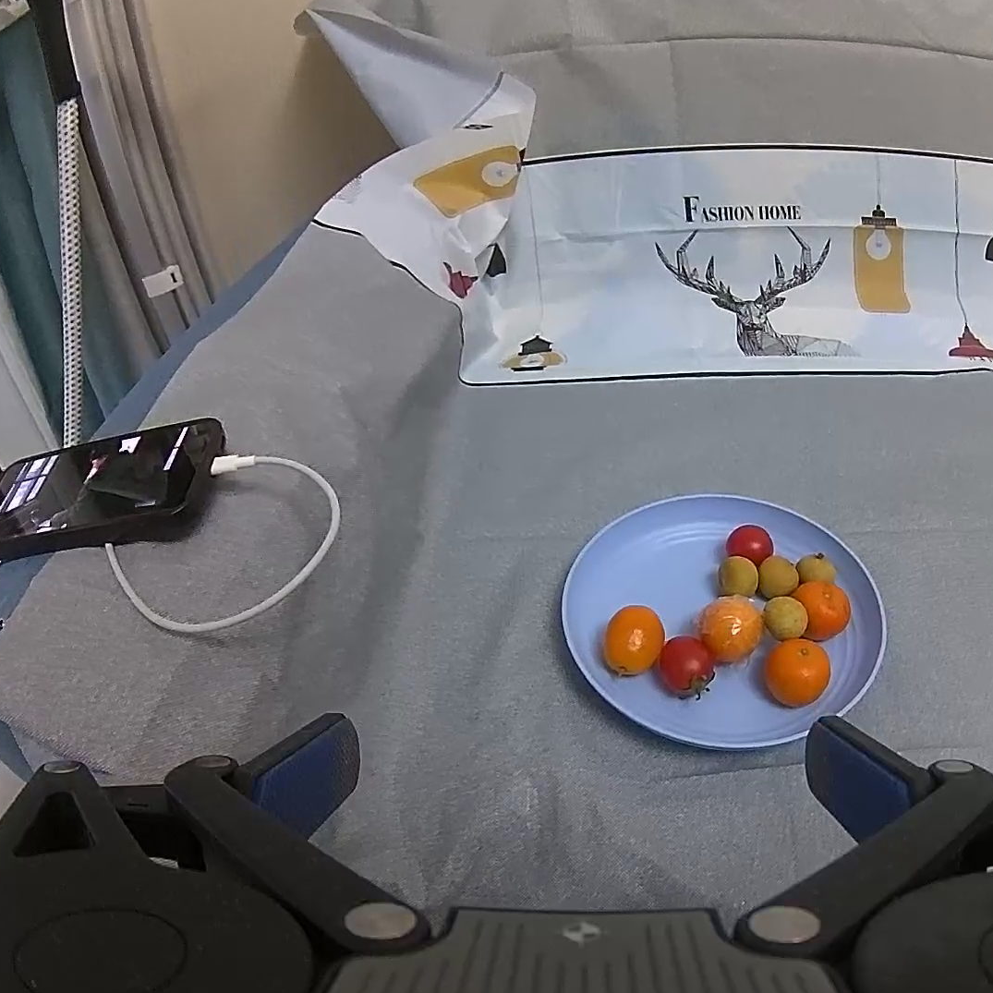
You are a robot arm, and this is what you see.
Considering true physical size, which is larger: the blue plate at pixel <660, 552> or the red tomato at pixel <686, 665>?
The blue plate.
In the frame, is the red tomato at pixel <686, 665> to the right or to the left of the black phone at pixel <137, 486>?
Right.
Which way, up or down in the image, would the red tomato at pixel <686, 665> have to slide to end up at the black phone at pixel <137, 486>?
Up.
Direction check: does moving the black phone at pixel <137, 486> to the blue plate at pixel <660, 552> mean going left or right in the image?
Right.
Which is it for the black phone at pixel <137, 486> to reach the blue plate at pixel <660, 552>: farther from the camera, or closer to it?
Farther.
